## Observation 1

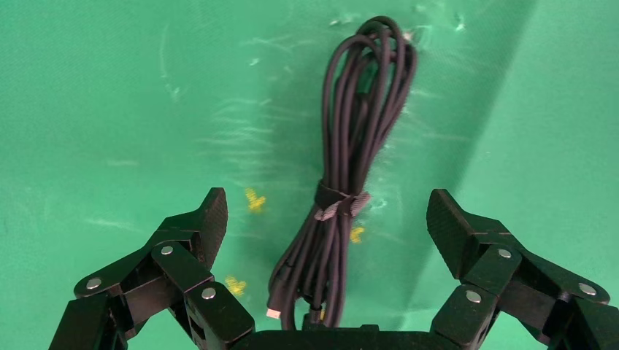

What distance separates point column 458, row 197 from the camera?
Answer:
Looks like 190 millimeters.
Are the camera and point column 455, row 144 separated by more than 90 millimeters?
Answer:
yep
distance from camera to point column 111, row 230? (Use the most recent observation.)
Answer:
Estimated at 206 millimeters.
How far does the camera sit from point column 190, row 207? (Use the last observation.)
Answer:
Around 199 millimeters.
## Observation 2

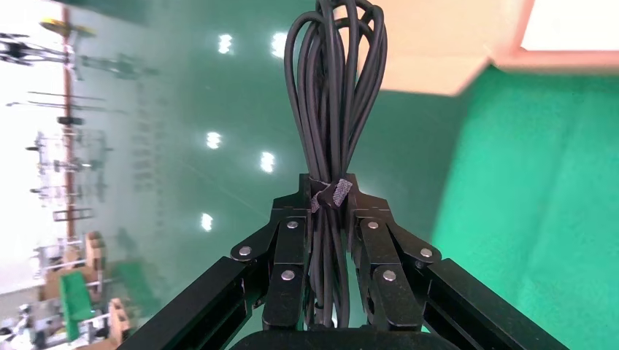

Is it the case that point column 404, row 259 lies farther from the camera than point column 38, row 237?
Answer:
nope
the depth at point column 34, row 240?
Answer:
The camera is 3150 millimeters from point column 34, row 240.
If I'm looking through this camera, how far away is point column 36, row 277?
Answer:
Roughly 3204 millimeters from the viewpoint.
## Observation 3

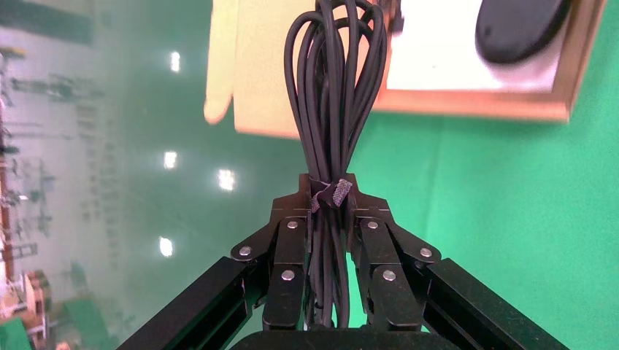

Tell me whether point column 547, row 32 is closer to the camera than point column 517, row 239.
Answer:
yep
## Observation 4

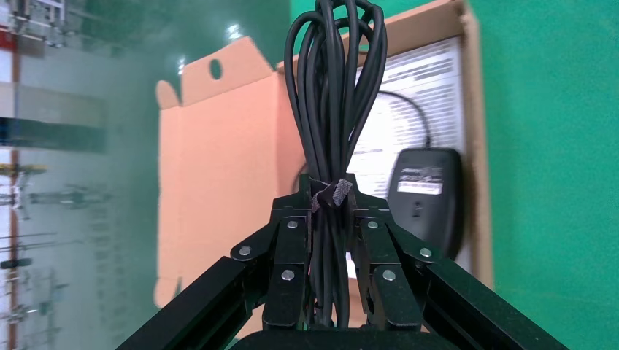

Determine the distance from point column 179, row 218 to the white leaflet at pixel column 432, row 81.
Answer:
That's roughly 333 millimeters.
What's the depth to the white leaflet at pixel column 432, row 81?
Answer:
248 millimeters from the camera.
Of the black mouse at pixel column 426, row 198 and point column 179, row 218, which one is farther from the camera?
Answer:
The farther one is point column 179, row 218.
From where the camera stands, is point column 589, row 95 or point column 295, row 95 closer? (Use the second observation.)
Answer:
It looks like point column 295, row 95 is nearer.
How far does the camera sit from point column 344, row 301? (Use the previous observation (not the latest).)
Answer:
It's roughly 155 millimeters from the lens.
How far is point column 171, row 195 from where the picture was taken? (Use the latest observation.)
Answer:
419 millimeters.
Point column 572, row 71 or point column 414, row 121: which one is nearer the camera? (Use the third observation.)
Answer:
Point column 572, row 71 is closer.
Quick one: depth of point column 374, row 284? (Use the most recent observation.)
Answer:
I'd say 92 millimeters.
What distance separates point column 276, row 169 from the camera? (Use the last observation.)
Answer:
Roughly 299 millimeters from the viewpoint.
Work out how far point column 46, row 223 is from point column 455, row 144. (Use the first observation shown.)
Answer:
Around 264 millimeters, point to point.
